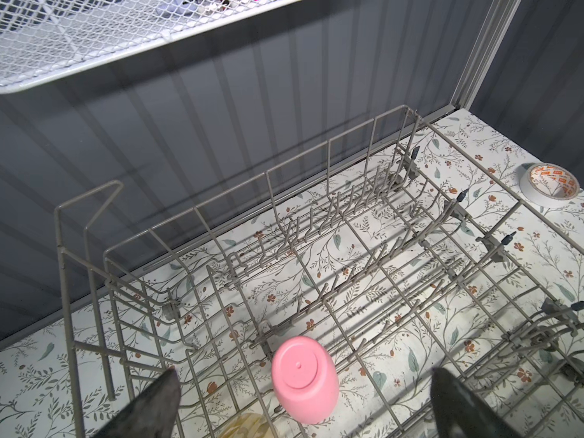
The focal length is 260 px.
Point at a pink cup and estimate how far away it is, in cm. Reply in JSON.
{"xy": [305, 377], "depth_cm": 26.2}
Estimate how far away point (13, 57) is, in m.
0.170
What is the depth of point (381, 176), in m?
0.580
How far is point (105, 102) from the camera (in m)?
0.314
